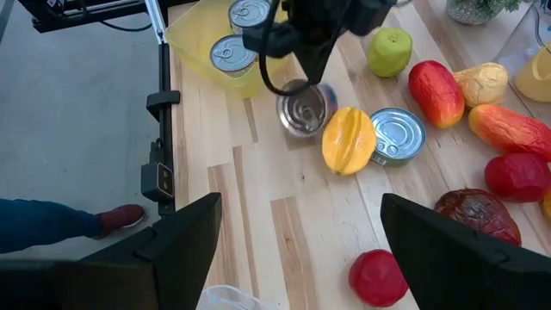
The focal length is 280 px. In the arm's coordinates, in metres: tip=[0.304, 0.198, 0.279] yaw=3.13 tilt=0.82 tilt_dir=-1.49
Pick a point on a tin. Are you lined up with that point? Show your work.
Tin: pixel (232, 58)
Going straight down, the gripper lands at: (305, 267)
Error right in the picture ≈ -0.110 m
Error up in the picture ≈ 0.338 m
Picture right, in the arm's axes = (cos(yaw), sin(yaw)) = (cos(3.13), sin(3.13)) = (-1.000, 0.012)
Picture up, in the arm's axes = (-sin(yaw), cos(yaw)) = (-0.012, -1.000)
Move = error right × picture right + error up × picture up = -0.110 × (-1.000, 0.012) + 0.338 × (-0.012, -1.000) = (0.106, -0.339) m
Goal = tip + move = (0.304, 0.198) + (0.106, -0.339) = (0.410, -0.141) m
Distance to move = √(0.106² + (-0.339)²) = 0.355 m
Lined up (within 0.02 m)? 0.355 ≥ 0.02, so no
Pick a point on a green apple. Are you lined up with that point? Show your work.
Green apple: pixel (389, 51)
Going straight down, the gripper lands at: (305, 267)
Error right in the picture ≈ 0.145 m
Error up in the picture ≈ 0.307 m
Picture right, in the arm's axes = (cos(yaw), sin(yaw)) = (cos(3.13), sin(3.13)) = (-1.000, 0.012)
Picture up, in the arm's axes = (-sin(yaw), cos(yaw)) = (-0.012, -1.000)
Move = error right × picture right + error up × picture up = 0.145 × (-1.000, 0.012) + 0.307 × (-0.012, -1.000) = (-0.149, -0.305) m
Goal = tip + move = (0.304, 0.198) + (-0.149, -0.305) = (0.155, -0.107) m
Distance to move = √((-0.149)² + (-0.305)²) = 0.339 m
Lined up (within 0.02 m)? 0.339 ≥ 0.02, so no
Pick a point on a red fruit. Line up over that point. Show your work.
Red fruit: pixel (517, 173)
Going straight down, the gripper lands at: (305, 267)
Error right in the picture ≈ 0.268 m
Error up in the picture ≈ 0.101 m
Picture right, in the arm's axes = (cos(yaw), sin(yaw)) = (cos(3.13), sin(3.13)) = (-1.000, 0.012)
Picture up, in the arm's axes = (-sin(yaw), cos(yaw)) = (-0.012, -1.000)
Move = error right × picture right + error up × picture up = 0.268 × (-1.000, 0.012) + 0.101 × (-0.012, -1.000) = (-0.269, -0.098) m
Goal = tip + move = (0.304, 0.198) + (-0.269, -0.098) = (0.035, 0.100) m
Distance to move = √((-0.269)² + (-0.098)²) = 0.286 m
Lined up to begin with (within 0.02 m)? 0.286 ≥ 0.02, so no
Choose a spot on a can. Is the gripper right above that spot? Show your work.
Can: pixel (399, 126)
Going straight down, the gripper lands at: (305, 267)
Error right in the picture ≈ 0.146 m
Error up in the picture ≈ 0.189 m
Picture right, in the arm's axes = (cos(yaw), sin(yaw)) = (cos(3.13), sin(3.13)) = (-1.000, 0.012)
Picture up, in the arm's axes = (-sin(yaw), cos(yaw)) = (-0.012, -1.000)
Move = error right × picture right + error up × picture up = 0.146 × (-1.000, 0.012) + 0.189 × (-0.012, -1.000) = (-0.148, -0.187) m
Goal = tip + move = (0.304, 0.198) + (-0.148, -0.187) = (0.156, 0.011) m
Distance to move = √((-0.148)² + (-0.187)²) = 0.238 m
Lined up (within 0.02 m)? 0.238 ≥ 0.02, so no
